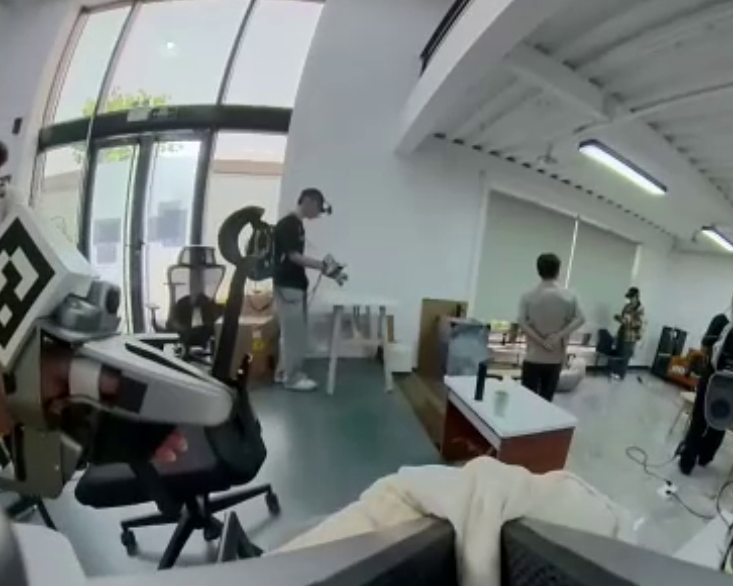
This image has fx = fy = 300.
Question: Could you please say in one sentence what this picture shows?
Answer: It shows a wide-angle view of a bright indoor workspace with several people standing around, a black office chair, tables and some equipment in the foreground.

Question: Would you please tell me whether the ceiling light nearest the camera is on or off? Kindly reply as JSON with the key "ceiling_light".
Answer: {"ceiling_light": "on"}

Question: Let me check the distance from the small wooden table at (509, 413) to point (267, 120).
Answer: 3.91 m

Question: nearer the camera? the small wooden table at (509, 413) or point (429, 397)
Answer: the small wooden table at (509, 413)

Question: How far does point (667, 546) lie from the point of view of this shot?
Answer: 0.71 m

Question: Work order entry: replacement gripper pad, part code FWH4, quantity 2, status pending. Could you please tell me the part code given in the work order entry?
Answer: The part code is FWH4.

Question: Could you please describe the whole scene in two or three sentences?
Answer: This is a large room with white walls, tall windows on the left and a sloping white ceiling on the right. A person in a dark top and cap stands near a white stool-like table, another person stands with their hands behind their back, and others are farther to the right. In the foreground there are a light-coloured cloth, a black swivel chair and a piece of equipment bearing a black-and-white square marker.

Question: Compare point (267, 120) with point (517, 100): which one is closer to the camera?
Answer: point (517, 100)

